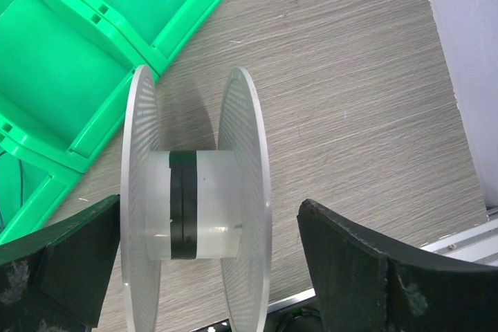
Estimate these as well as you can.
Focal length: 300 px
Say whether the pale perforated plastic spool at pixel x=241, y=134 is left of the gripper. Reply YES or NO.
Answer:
NO
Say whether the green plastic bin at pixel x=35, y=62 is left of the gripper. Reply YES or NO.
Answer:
YES
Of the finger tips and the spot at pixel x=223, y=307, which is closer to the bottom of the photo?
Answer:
the spot at pixel x=223, y=307
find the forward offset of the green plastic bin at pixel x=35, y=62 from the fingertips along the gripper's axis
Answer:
20.1 cm
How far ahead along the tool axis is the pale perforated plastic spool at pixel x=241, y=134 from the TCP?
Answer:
5.0 cm
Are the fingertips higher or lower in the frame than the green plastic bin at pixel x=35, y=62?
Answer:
lower
